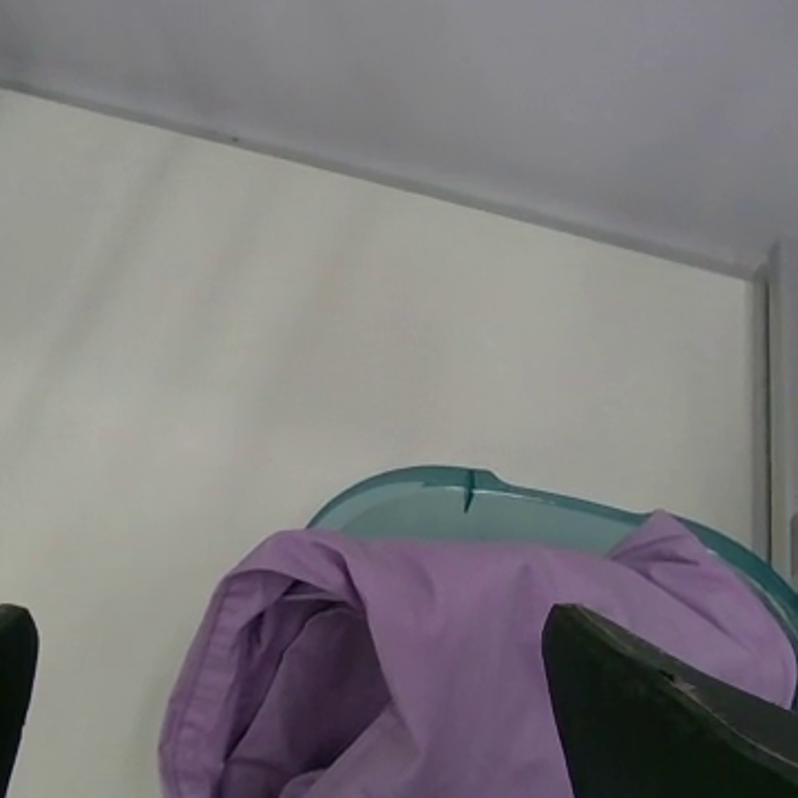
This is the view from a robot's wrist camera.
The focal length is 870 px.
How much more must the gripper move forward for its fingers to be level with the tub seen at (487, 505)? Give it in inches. ~7.6 in
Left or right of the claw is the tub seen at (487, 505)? right
